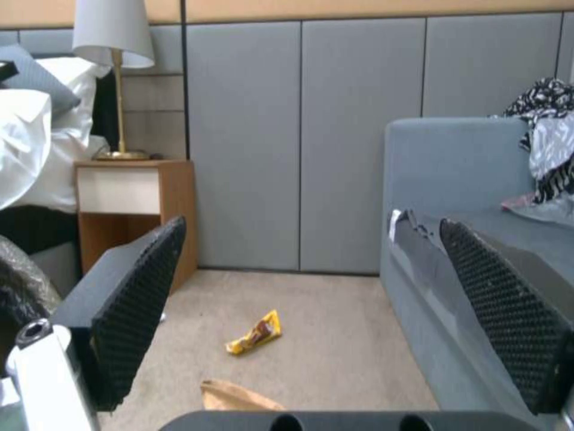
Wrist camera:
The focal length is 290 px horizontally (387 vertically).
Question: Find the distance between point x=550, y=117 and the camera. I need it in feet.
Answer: 3.6 ft

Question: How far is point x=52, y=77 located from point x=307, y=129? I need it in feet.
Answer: 3.5 ft

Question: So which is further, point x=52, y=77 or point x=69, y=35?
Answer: point x=69, y=35

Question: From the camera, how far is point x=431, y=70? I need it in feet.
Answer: 4.3 ft

